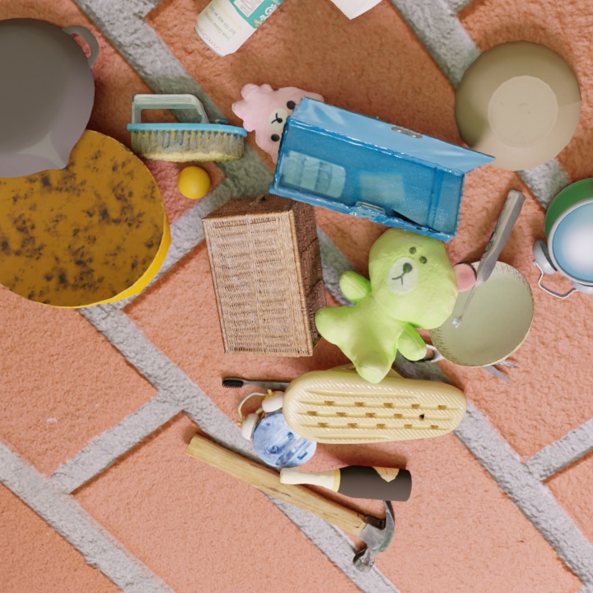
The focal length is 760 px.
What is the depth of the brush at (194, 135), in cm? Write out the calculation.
Edge pixels: (128, 130), (246, 130)
Actual size parallel to the image plane ~ 14.2 cm
Size in the image = 246 - 128 = 118 px
Distance = focal length * actual size / size in the image = 760 * 14.2 / 118 = 91.5 cm
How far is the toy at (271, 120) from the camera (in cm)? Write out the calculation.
Edge pixels: (323, 97), (272, 162)
Actual size parallel to the image plane ~ 9.7 cm
Size in the image = sqrt((323 - 272)**2 + (162 - 97)**2) = 83 px
Distance = focal length * actual size / size in the image = 760 * 9.7 / 83 = 88.8 cm
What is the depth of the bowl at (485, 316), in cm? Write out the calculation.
Edge pixels: (445, 359), (526, 278)
Actual size parallel to the image plane ~ 14.5 cm
Size in the image = sqrt((526 - 445)**2 + (359 - 278)**2) = 115 px
Distance = focal length * actual size / size in the image = 760 * 14.5 / 115 = 95.8 cm
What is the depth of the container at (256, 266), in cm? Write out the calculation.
Edge pixels: (263, 195), (264, 355)
Actual size parallel to the image plane ~ 19.9 cm
Size in the image = sqrt((264 - 263)**2 + (355 - 195)**2) = 160 px
Distance = focal length * actual size / size in the image = 760 * 19.9 / 160 = 94.5 cm
